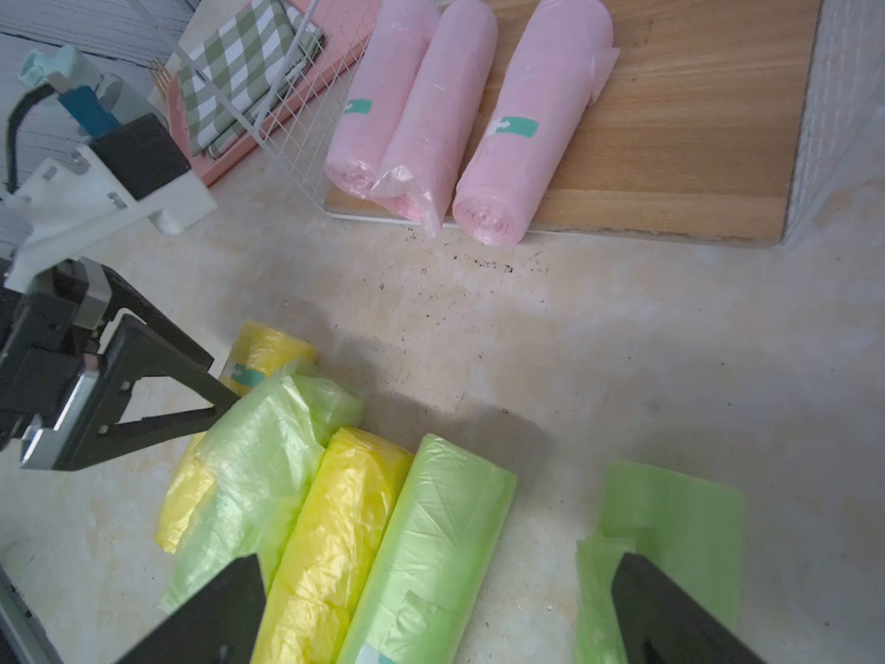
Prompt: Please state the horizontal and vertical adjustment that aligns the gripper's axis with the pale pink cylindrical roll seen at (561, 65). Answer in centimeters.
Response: right by 6.1 cm, up by 12.7 cm

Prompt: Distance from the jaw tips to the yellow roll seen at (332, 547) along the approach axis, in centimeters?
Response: 5.6 cm

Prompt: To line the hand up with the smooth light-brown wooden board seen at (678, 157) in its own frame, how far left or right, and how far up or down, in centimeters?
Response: right by 12.7 cm, up by 8.6 cm

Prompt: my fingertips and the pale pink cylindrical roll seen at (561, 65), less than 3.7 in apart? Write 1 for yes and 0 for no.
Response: 0

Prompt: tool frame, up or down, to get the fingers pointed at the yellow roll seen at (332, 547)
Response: down

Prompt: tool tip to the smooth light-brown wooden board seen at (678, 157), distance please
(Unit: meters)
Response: 0.223 m

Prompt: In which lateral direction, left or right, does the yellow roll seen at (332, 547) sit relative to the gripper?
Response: left

